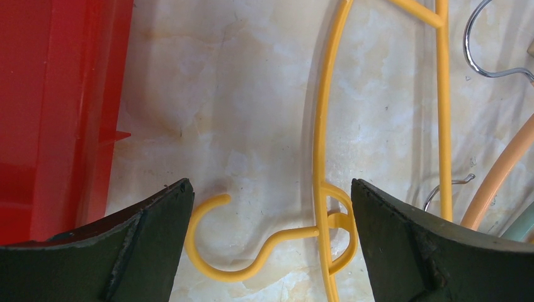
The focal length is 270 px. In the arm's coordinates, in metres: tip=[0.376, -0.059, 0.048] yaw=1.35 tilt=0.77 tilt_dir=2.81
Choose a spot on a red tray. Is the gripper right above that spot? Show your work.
Red tray: at (63, 37)
Spot straight below the gripper: (265, 174)
Offset right in the picture: about -0.073 m
Offset up in the picture: about 0.061 m
Picture right, in the arm's axes = (cos(yaw), sin(yaw)) = (cos(1.35), sin(1.35)) = (0.219, 0.976)
Picture up, in the arm's axes = (-sin(yaw), cos(yaw)) = (-0.976, 0.219)
Move = offset right * picture right + offset up * picture up = -0.073 * (0.219, 0.976) + 0.061 * (-0.976, 0.219) = (-0.076, -0.058) m
New position = tip + move = (0.376, -0.059) + (-0.076, -0.058) = (0.300, -0.117) m
Length of the move = sqrt((-0.076)^2 + (-0.058)^2) = 0.096 m
Lined up (within 0.02 m)? 0.096 >= 0.02, so no
